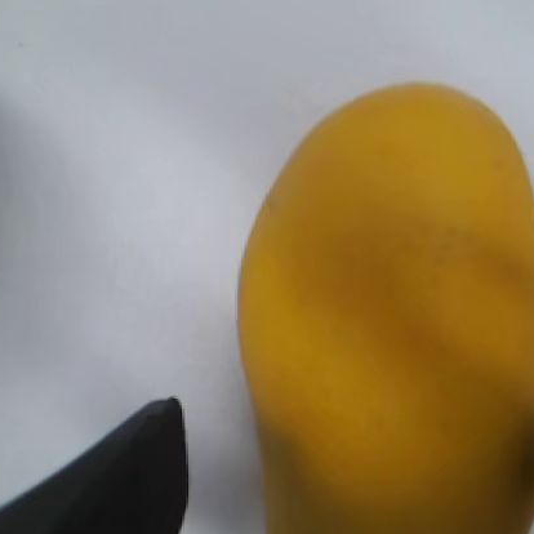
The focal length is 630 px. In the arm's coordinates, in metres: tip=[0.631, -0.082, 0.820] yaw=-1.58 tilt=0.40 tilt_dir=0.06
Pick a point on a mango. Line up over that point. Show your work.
Mango: pixel (386, 425)
Spot straight below the gripper: (365, 443)
Gap right in the picture ~ 0.003 m
Gap up in the picture ~ 0.006 m
Picture right, in the arm's axes = (cos(yaw), sin(yaw)) = (cos(-1.58), sin(-1.58)) = (-0.009, -1.000)
Picture up, in the arm's axes = (-sin(yaw), cos(yaw)) = (1.000, -0.009)
Move = gap right * picture right + gap up * picture up = 0.003 * (-0.009, -1.000) + 0.006 * (1.000, -0.009) = (0.006, -0.003) m
New position = tip + move = (0.631, -0.082) + (0.006, -0.003) = (0.637, -0.085) m
Length of the move = sqrt(0.006**2 + (-0.003)**2) = 0.007 m
Lined up before moving (within 0.02 m)? 0.007 < 0.02, so yes
